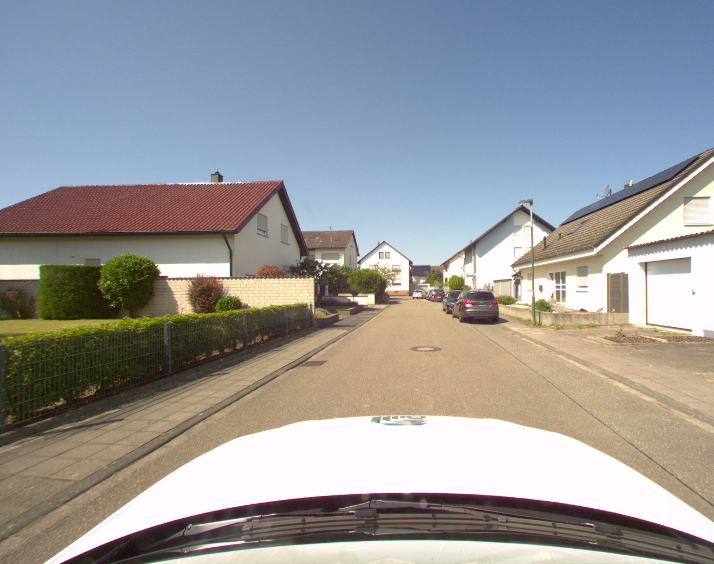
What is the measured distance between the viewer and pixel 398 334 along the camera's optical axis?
1153 cm

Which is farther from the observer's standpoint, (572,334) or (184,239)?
(184,239)

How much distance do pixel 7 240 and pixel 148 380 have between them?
19798mm

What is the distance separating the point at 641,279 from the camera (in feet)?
36.5

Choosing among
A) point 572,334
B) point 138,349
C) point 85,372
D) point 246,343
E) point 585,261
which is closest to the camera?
point 85,372

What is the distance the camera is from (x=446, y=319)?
16556mm

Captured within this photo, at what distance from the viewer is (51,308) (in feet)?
45.4

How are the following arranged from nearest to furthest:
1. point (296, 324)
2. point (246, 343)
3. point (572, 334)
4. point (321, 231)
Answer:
1. point (246, 343)
2. point (572, 334)
3. point (296, 324)
4. point (321, 231)

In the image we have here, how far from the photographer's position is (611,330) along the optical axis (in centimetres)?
1032

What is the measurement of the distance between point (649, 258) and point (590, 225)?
816 cm

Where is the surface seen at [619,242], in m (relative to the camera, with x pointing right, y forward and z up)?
(11.85, 14.00, 1.75)

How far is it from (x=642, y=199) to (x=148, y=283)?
22.0 m

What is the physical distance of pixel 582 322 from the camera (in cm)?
1190

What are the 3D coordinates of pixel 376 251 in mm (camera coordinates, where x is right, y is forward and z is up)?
(4421, 70427, 6242)

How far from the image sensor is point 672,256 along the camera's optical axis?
956 centimetres

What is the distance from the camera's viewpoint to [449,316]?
18.5 metres

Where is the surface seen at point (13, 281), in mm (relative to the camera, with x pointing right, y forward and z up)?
(-14092, 15735, 11)

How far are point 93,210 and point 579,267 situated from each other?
2656 centimetres

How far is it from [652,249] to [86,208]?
27524mm

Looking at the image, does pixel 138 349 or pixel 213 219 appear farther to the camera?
pixel 213 219

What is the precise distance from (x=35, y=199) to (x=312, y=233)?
3228 centimetres

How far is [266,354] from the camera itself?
8407mm

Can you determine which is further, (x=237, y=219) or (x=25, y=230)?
(x=25, y=230)
